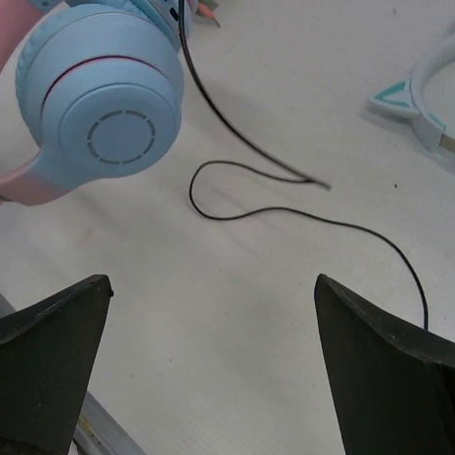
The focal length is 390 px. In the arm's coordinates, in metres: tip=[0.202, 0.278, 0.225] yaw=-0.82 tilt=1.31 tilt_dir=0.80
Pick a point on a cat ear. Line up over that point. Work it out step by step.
Cat ear: pixel (395, 99)
Spot straight below the gripper: (259, 358)
Offset right in the image ≈ 0.142 m
Offset up in the image ≈ 0.238 m
Image right, in the arm's axes = (cos(yaw), sin(yaw)) = (cos(-0.82), sin(-0.82)) = (0.682, -0.731)
Image up, in the arm's axes = (-sin(yaw), cos(yaw)) = (0.731, 0.682)
Move = offset right × image right + offset up × image up = 0.142 × (0.682, -0.731) + 0.238 × (0.731, 0.682) = (0.271, 0.059) m
Target = tip + move = (0.202, 0.278) + (0.271, 0.059) = (0.473, 0.337) m
Distance to move = √(0.271² + 0.059²) = 0.277 m
Lined up before the move (within 0.02 m)? 0.277 ≥ 0.02, so no
